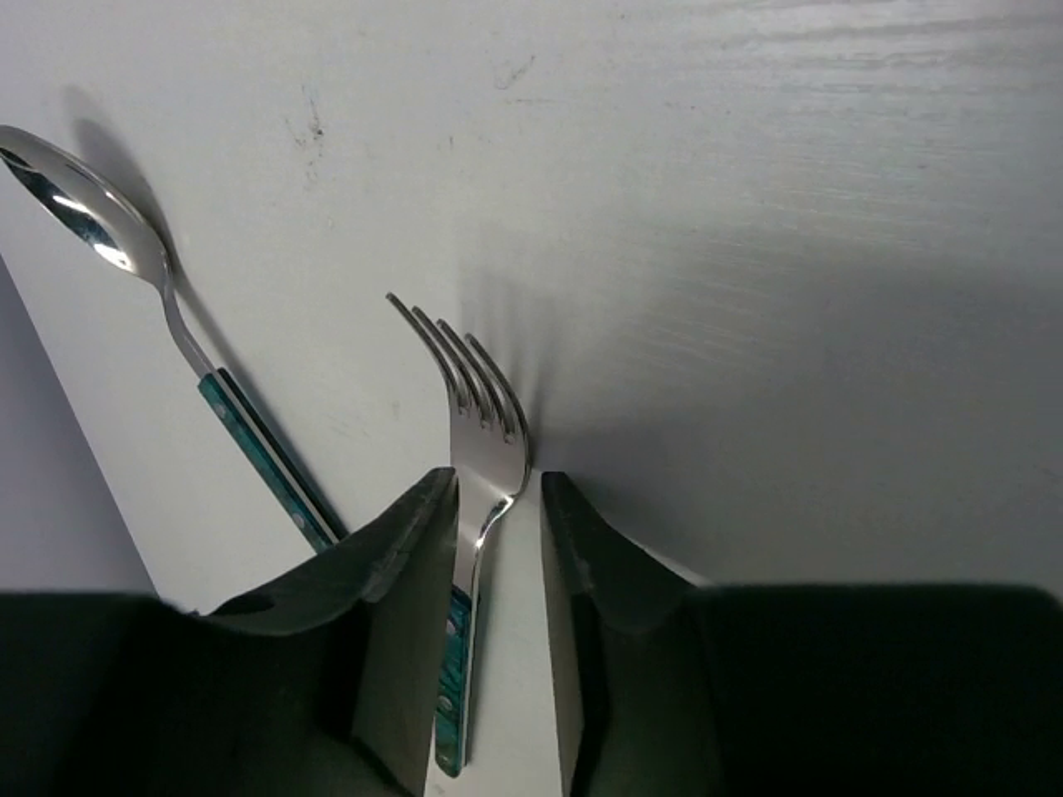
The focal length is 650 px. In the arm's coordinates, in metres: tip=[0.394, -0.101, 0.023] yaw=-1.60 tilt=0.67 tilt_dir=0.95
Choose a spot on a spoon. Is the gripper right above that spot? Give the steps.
Spoon: at (72, 191)
Spot straight below the gripper: (517, 468)
Error right in the picture ≈ -0.162 m
Error up in the picture ≈ 0.047 m
Picture right, in the arm's axes = (cos(yaw), sin(yaw)) = (cos(-1.60), sin(-1.60)) = (-0.029, -1.000)
Picture up, in the arm's axes = (-sin(yaw), cos(yaw)) = (1.000, -0.029)
Move = error right × picture right + error up × picture up = -0.162 × (-0.029, -1.000) + 0.047 × (1.000, -0.029) = (0.052, 0.161) m
Goal = tip + move = (0.394, -0.101) + (0.052, 0.161) = (0.446, 0.060) m
Length of the move = √(0.052² + 0.161²) = 0.169 m
Lined up (within 0.02 m)? 0.169 ≥ 0.02, so no
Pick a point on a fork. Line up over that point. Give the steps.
Fork: at (489, 427)
Spot straight below the gripper: (517, 468)
Error right in the picture ≈ -0.008 m
Error up in the picture ≈ 0.009 m
Picture right, in the arm's axes = (cos(yaw), sin(yaw)) = (cos(-1.60), sin(-1.60)) = (-0.029, -1.000)
Picture up, in the arm's axes = (-sin(yaw), cos(yaw)) = (1.000, -0.029)
Move = error right × picture right + error up × picture up = -0.008 × (-0.029, -1.000) + 0.009 × (1.000, -0.029) = (0.009, 0.008) m
Goal = tip + move = (0.394, -0.101) + (0.009, 0.008) = (0.403, -0.093) m
Length of the move = √(0.009² + 0.008²) = 0.012 m
Lined up already (within 0.02 m)? 0.012 < 0.02, so yes
